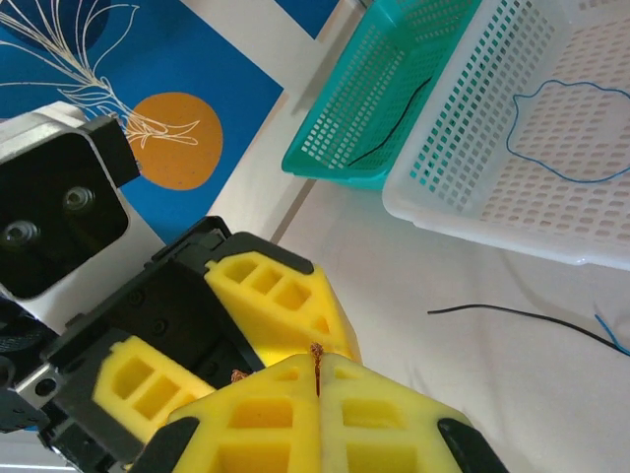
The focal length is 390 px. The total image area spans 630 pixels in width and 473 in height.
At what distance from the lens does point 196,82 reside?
25.24 inches

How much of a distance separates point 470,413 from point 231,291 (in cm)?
29.6

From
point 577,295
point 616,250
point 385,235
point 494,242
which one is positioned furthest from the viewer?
point 385,235

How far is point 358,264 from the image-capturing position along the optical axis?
0.533m

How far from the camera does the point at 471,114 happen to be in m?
0.420

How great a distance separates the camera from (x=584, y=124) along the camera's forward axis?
1.232 feet

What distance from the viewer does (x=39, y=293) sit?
126mm

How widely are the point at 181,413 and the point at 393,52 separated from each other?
71.3 cm

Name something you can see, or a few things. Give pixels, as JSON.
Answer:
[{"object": "blue strand", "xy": [532, 96]}]

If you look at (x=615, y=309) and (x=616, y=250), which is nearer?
(x=616, y=250)

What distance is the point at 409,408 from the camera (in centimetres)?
6.8

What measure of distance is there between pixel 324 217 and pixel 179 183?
0.846ft

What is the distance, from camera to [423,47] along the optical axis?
0.651m

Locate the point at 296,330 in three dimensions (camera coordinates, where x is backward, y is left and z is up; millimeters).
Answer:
(-117, 5, -28)

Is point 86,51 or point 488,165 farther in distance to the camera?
point 86,51

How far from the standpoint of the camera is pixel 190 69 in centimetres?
63.2

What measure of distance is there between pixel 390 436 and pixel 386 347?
1.287 ft

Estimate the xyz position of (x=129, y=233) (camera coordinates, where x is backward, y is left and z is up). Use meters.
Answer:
(-0.147, 0.070, 0.001)
